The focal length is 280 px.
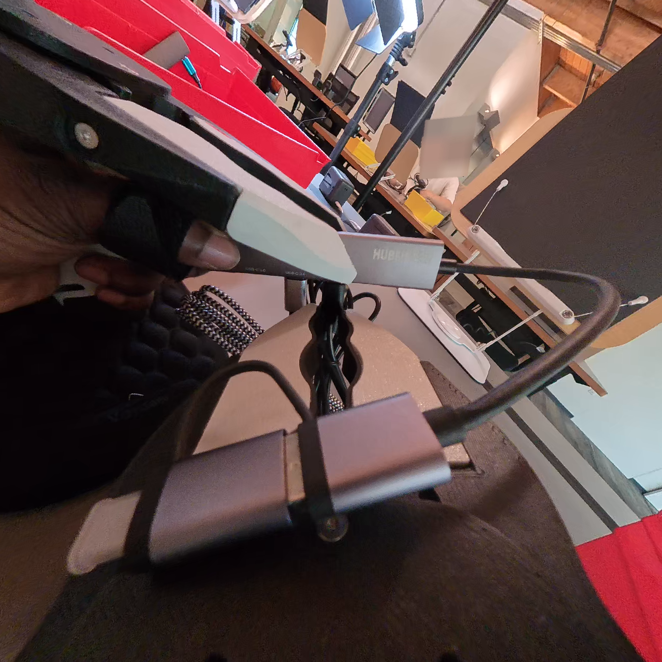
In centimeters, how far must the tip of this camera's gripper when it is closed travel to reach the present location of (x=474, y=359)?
48.1

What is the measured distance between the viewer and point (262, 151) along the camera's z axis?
0.296 metres

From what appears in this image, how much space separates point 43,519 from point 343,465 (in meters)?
0.125

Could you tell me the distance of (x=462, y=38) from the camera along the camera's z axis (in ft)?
12.942

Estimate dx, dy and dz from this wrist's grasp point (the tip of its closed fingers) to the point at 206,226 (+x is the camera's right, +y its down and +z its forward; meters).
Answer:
(-0.043, -0.028, -0.048)

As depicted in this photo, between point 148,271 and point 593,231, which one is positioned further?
point 593,231

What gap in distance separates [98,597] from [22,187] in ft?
0.350

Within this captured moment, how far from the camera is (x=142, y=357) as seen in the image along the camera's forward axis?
5.50 inches

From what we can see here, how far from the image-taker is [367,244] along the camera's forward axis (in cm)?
11.6

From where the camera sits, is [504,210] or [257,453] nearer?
[257,453]

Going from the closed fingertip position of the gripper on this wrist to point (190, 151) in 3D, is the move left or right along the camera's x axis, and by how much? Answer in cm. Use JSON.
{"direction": "left", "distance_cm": 4.1}

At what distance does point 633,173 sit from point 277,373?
1.954 ft

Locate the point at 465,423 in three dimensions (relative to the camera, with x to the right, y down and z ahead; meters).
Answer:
(0.030, 0.021, 0.063)

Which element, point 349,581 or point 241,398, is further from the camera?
point 241,398

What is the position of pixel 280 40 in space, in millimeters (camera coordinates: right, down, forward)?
(-878, -5089, 4859)

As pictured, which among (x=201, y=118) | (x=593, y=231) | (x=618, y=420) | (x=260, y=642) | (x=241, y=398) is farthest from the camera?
(x=618, y=420)

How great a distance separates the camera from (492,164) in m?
0.476

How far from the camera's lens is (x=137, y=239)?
0.093 metres

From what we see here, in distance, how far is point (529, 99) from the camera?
4.746 metres

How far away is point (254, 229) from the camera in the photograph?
0.090 metres

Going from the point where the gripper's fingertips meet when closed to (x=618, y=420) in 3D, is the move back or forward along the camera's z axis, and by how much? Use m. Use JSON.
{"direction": "forward", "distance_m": 3.407}

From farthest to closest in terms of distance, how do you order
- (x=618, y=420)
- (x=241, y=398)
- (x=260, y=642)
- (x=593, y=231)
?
(x=618, y=420), (x=593, y=231), (x=241, y=398), (x=260, y=642)

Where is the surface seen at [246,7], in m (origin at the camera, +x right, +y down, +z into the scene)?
(-0.225, -0.864, 0.743)

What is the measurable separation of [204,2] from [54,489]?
16.914 feet

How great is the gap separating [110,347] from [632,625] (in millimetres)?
395

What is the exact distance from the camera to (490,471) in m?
0.062

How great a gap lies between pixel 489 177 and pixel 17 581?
639mm
